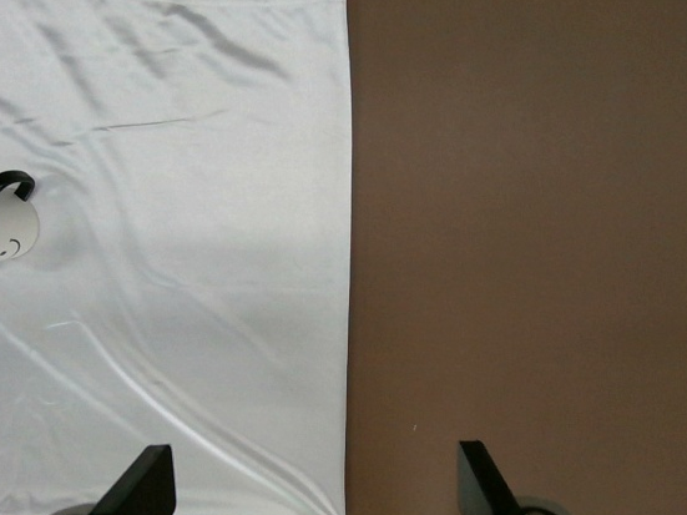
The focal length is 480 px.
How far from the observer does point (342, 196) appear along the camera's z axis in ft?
1.931

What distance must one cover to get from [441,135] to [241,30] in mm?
261

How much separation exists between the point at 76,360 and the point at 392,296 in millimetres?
423

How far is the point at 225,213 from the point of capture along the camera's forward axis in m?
0.596

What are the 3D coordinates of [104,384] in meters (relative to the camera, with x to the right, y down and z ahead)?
(-0.318, 0.169, 0.636)

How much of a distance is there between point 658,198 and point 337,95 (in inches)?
16.11

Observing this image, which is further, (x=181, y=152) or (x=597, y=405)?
(x=597, y=405)

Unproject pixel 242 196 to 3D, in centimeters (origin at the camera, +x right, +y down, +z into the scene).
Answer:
(-12.3, -7.4, 59.2)

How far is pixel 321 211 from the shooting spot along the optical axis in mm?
592

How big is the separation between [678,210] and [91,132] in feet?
2.357

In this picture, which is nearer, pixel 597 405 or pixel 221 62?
pixel 221 62

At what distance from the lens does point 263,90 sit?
1.873ft

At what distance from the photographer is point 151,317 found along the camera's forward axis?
61.9 centimetres

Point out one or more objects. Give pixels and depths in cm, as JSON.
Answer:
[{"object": "mug", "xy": [18, 232], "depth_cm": 56.6}, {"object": "cloth", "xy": [197, 161], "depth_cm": 58.7}]

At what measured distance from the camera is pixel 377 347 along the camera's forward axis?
2.034 ft

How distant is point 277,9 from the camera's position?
55.6 cm

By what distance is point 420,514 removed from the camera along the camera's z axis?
659 millimetres
